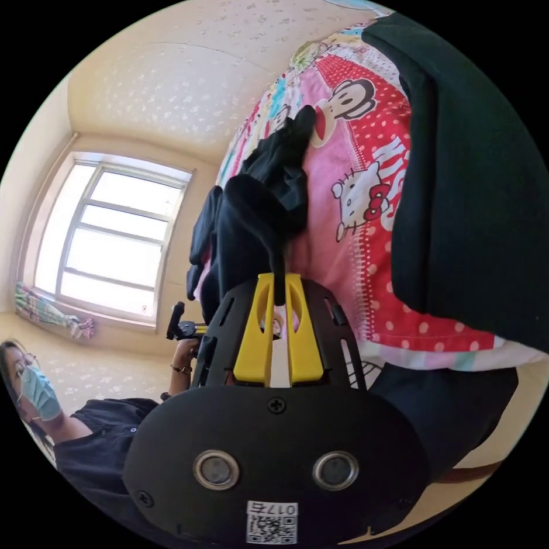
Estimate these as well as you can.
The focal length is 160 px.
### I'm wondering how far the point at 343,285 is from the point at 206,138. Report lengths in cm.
Straight line: 278.1 cm.

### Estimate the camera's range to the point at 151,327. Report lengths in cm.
I'd say 171.6 cm.

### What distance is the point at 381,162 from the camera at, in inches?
6.1 in or so.

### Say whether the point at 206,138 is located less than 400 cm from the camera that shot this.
yes

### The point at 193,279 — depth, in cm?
Close to 107.4 cm.

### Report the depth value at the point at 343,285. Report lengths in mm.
It's roughly 195 mm from the lens.

